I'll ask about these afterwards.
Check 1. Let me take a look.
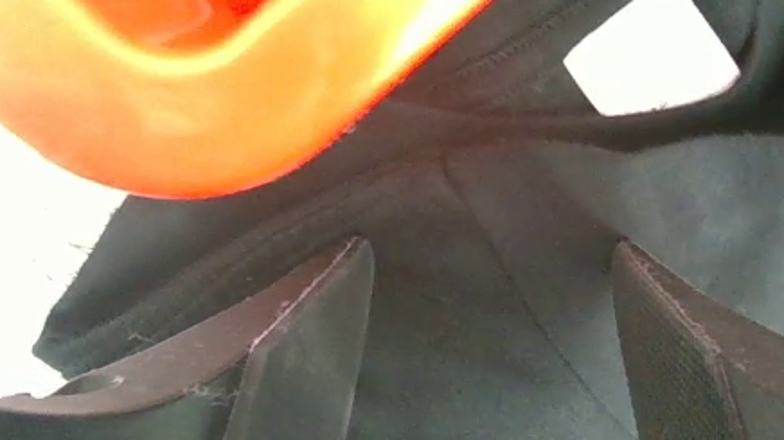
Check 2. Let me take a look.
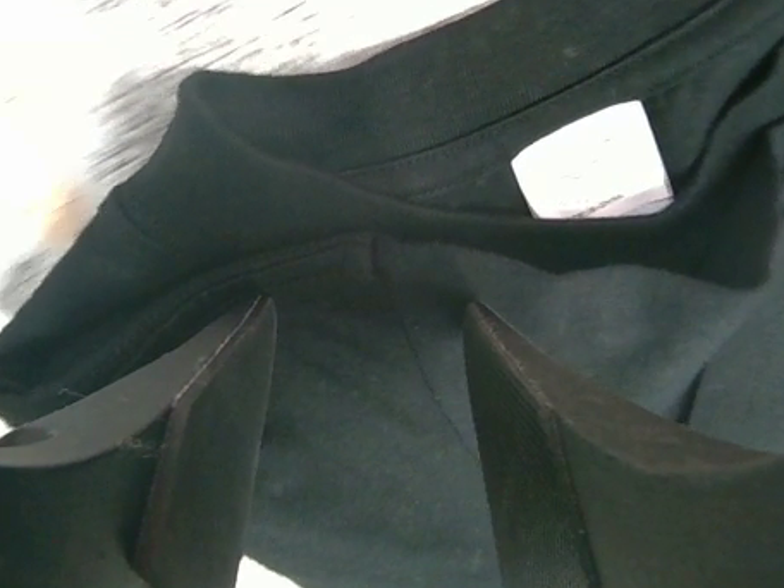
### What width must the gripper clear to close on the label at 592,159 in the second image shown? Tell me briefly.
The width of the label at 592,159 in the second image shown is 3.2 cm.

